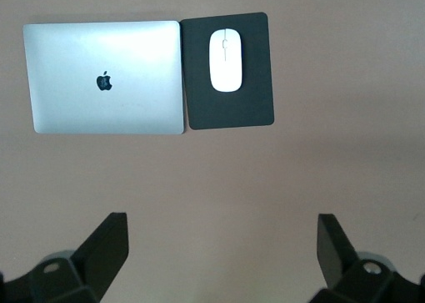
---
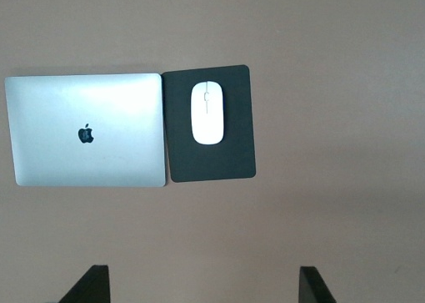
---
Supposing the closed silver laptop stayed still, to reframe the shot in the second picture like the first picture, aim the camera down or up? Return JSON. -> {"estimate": "down"}
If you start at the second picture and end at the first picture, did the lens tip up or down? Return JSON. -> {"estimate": "down"}
